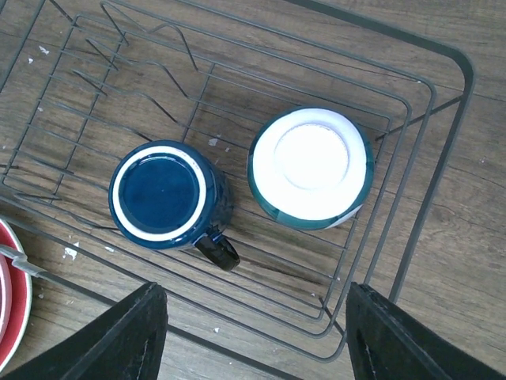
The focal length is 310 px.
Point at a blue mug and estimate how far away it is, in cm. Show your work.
Position in the image: (171, 197)
Endpoints: (167, 248), (195, 150)
Apparent size = √((195 − 167)² + (248 − 150)²) = 102 px
True size ≈ 7.4 cm
Distance from the camera = focal length × true size / apparent size = 310 × 7.4 / 102 = 22.5 cm
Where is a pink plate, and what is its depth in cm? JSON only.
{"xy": [20, 280], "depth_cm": 30.2}
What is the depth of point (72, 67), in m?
0.354
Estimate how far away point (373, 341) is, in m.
0.075
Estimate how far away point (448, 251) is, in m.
0.306
